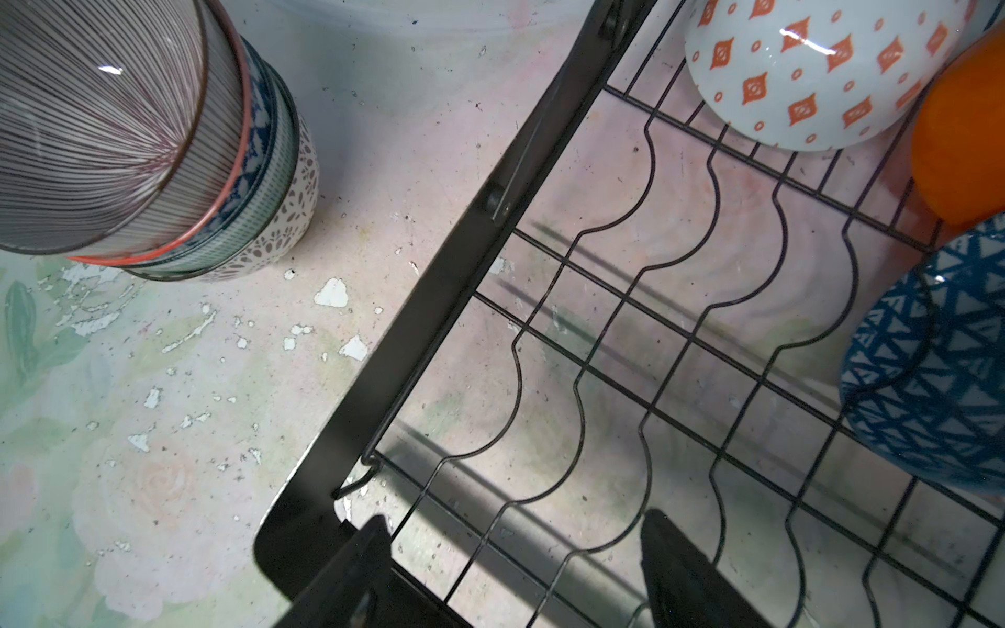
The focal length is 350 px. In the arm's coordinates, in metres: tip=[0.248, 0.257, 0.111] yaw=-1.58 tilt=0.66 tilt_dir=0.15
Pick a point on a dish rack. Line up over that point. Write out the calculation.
Dish rack: pixel (657, 293)
Where the gripper would land: (530, 464)
Gap right in the picture ~ 0.071 m
Gap up in the picture ~ 0.085 m
Picture right, in the arm's axes = (cos(yaw), sin(yaw)) = (cos(-1.58), sin(-1.58)) = (-0.009, -1.000)
Picture up, in the arm's axes = (-sin(yaw), cos(yaw)) = (1.000, -0.009)
Move = gap right * picture right + gap up * picture up = 0.071 * (-0.009, -1.000) + 0.085 * (1.000, -0.009) = (0.084, -0.072) m
Target = tip + move = (0.248, 0.257) + (0.084, -0.072) = (0.332, 0.185) m
Distance to move = sqrt(0.084**2 + (-0.072)**2) = 0.111 m
Lined up to begin with (within 0.02 m)? 0.111 >= 0.02, so no
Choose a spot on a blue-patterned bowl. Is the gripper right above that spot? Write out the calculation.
Blue-patterned bowl: pixel (923, 371)
Where the gripper would land: (530, 464)
Gap right in the picture ~ 0.185 m
Gap up in the picture ~ 0.044 m
Picture right, in the arm's axes = (cos(yaw), sin(yaw)) = (cos(-1.58), sin(-1.58)) = (-0.009, -1.000)
Picture up, in the arm's axes = (-sin(yaw), cos(yaw)) = (1.000, -0.009)
Move = gap right * picture right + gap up * picture up = 0.185 * (-0.009, -1.000) + 0.044 * (1.000, -0.009) = (0.042, -0.185) m
Target = tip + move = (0.248, 0.257) + (0.042, -0.185) = (0.290, 0.072) m
Distance to move = sqrt(0.042**2 + (-0.185)**2) = 0.190 m
Lined up (within 0.02 m)? 0.190 >= 0.02, so no
